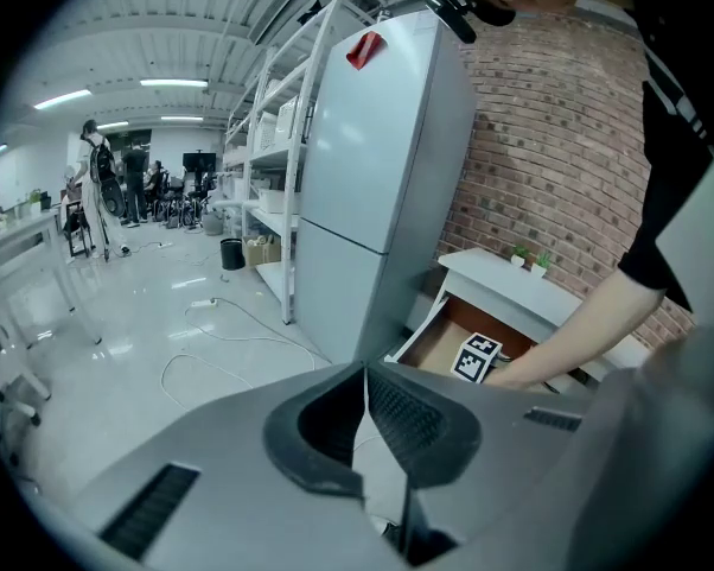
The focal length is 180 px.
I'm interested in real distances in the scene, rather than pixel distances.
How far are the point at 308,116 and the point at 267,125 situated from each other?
62.7cm

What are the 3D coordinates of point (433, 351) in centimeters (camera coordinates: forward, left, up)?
(49.4, -22.7, -20.1)

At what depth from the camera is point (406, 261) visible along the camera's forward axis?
0.680 meters

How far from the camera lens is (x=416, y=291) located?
3.167 feet

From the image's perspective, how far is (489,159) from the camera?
63.6cm

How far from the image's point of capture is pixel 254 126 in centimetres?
101.2

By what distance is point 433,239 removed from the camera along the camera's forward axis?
31.78 inches

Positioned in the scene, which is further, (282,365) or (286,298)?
(286,298)

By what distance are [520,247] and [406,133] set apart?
68.4cm

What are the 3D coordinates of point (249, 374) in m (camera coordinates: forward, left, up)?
(0.762, 0.527, -0.442)

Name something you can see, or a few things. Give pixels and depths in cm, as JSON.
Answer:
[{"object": "tall white fridge", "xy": [371, 175], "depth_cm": 46.8}]

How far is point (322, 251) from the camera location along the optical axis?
2.339 feet

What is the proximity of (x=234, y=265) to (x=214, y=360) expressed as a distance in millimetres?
995

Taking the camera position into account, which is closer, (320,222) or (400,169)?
(400,169)

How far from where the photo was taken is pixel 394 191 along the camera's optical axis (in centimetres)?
43.8

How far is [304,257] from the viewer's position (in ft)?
2.704

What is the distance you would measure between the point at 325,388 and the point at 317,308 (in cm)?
80.4

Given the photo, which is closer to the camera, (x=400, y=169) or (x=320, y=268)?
(x=400, y=169)
